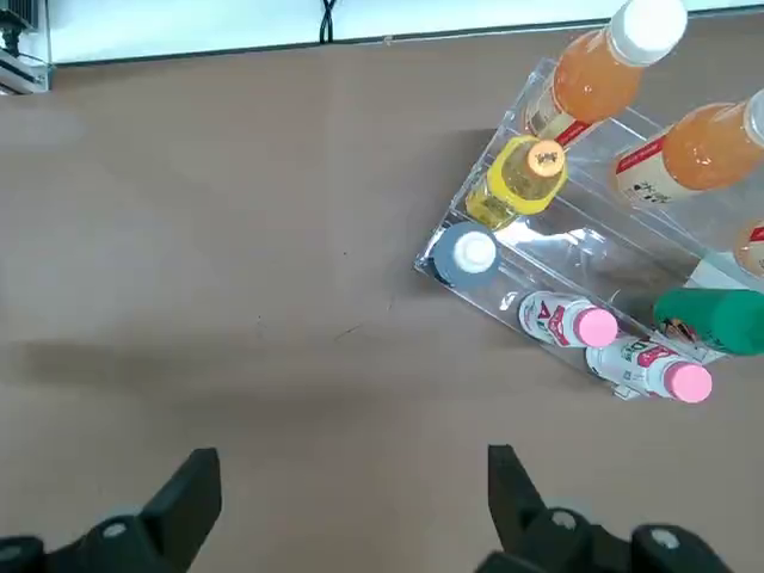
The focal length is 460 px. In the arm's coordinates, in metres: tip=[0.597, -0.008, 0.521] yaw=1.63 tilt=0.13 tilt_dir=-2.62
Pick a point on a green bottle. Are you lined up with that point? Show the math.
Green bottle: at (722, 319)
Where the gripper would land: (399, 325)
Offset right in the image ≈ 0.316 m
Offset up in the image ≈ 0.021 m
Image right, in the arm's axes = (cos(yaw), sin(yaw)) = (cos(1.63), sin(1.63)) = (-0.059, 0.998)
Image up, in the arm's axes = (-sin(yaw), cos(yaw)) = (-0.998, -0.059)
Move = offset right × image right + offset up × image up = 0.316 × (-0.059, 0.998) + 0.021 × (-0.998, -0.059) = (-0.040, 0.314) m
Target = tip + move = (0.597, -0.008) + (-0.040, 0.314) = (0.557, 0.306) m
Distance to move = √((-0.040)² + 0.314²) = 0.317 m
Lined up (within 0.02 m)? 0.317 ≥ 0.02, so no
